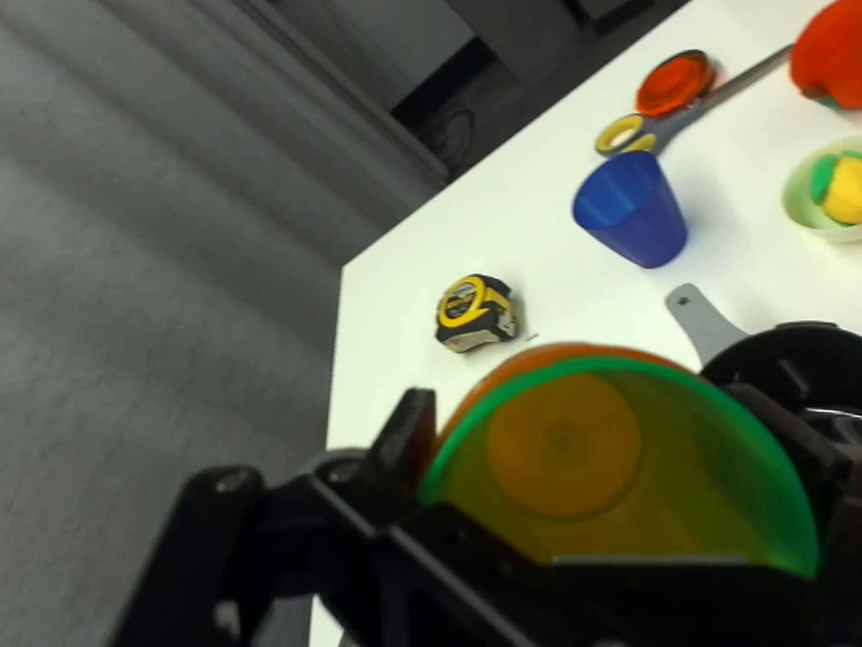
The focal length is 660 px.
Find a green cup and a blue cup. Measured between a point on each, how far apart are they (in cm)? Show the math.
Green cup: pixel (773, 503), depth: about 14.0 cm
Blue cup: pixel (634, 216), depth: about 51.2 cm
Offset in the image plane: about 14.6 cm
Depth offset = 51.2 - 14.0 = 37.2 cm
Straight-line distance = sqrt(offset in the image plane^2 + depth offset^2) = sqrt(14.6^2 + 37.2^2) = 40.0 cm
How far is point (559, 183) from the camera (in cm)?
73.6
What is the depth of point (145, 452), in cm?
110.2
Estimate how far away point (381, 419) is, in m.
0.137
